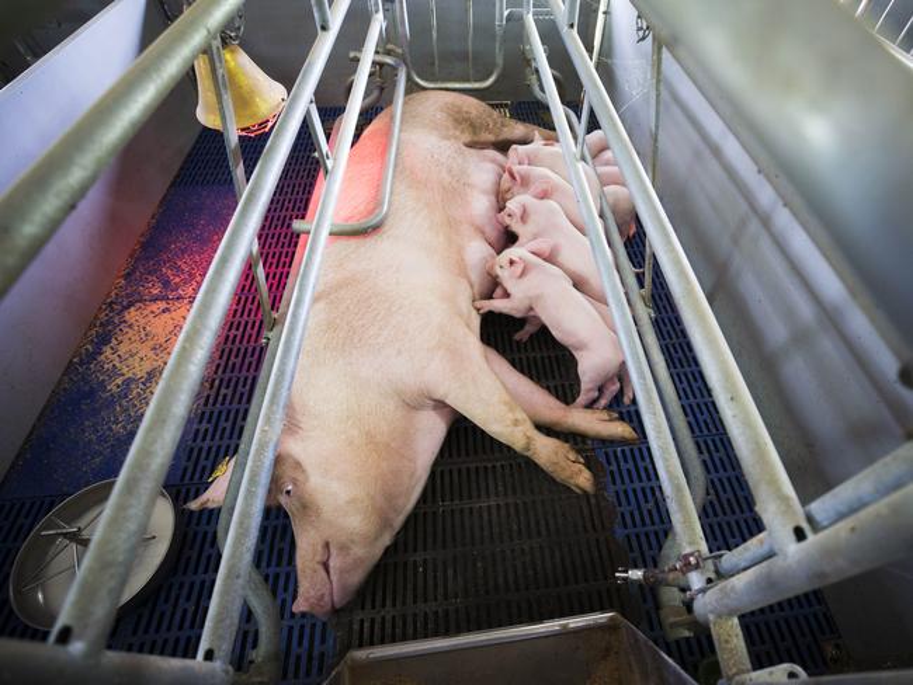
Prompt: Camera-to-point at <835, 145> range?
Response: About 0.47 m.

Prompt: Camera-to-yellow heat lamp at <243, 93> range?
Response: About 1.21 m.

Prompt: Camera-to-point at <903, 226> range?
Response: About 0.44 m.

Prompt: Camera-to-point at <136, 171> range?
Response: About 1.70 m.

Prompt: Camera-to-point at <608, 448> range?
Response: About 1.23 m.

